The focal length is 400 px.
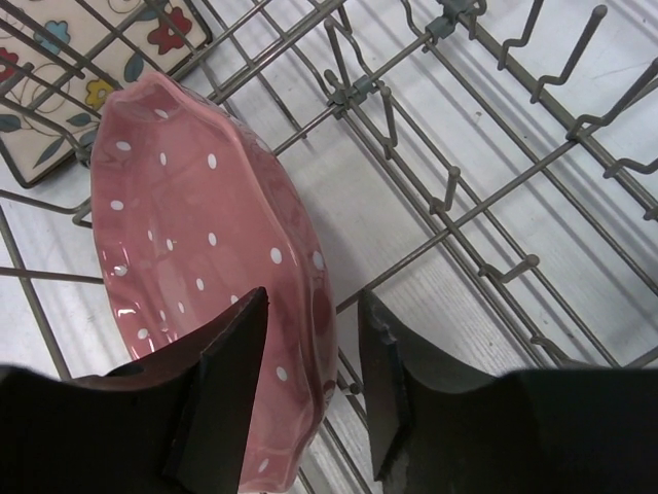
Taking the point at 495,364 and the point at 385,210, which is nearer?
the point at 495,364

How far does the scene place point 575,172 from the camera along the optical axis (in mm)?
245

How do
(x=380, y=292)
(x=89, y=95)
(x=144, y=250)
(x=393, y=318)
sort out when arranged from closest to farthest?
(x=393, y=318)
(x=144, y=250)
(x=380, y=292)
(x=89, y=95)

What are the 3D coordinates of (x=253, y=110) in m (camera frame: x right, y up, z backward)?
(-0.058, 0.109, -0.308)

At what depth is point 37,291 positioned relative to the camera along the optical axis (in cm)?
33.7

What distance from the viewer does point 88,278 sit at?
0.319 metres

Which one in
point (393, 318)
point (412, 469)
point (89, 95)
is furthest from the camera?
point (89, 95)

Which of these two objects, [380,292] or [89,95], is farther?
[89,95]

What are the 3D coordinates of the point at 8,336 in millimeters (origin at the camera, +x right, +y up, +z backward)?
(-270, -70, -335)

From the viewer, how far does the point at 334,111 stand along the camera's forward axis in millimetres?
257

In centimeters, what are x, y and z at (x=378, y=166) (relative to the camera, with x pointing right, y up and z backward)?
(3.4, 6.0, -27.8)

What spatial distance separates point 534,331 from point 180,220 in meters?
0.205

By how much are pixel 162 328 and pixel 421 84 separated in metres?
0.236

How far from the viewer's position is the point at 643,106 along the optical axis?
0.238 meters

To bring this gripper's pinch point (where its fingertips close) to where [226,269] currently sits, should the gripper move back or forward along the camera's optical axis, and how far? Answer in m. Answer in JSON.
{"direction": "forward", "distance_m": 0.028}

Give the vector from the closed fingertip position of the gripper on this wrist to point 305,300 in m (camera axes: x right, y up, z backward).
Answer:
(-0.001, 0.002, 0.020)

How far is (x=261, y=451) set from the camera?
18.2cm

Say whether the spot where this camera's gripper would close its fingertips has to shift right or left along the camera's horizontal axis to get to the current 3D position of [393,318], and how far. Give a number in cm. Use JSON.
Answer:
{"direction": "right", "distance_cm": 2.4}

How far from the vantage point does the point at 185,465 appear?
2.56 inches

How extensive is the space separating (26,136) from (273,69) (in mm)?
232

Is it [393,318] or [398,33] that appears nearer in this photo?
[393,318]

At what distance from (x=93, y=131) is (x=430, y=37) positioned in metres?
0.261

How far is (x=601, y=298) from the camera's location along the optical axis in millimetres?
231

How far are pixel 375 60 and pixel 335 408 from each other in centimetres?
24.5

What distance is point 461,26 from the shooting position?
0.907 feet

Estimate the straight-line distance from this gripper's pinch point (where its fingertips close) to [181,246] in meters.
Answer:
0.089

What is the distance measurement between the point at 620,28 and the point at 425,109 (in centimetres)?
12.7
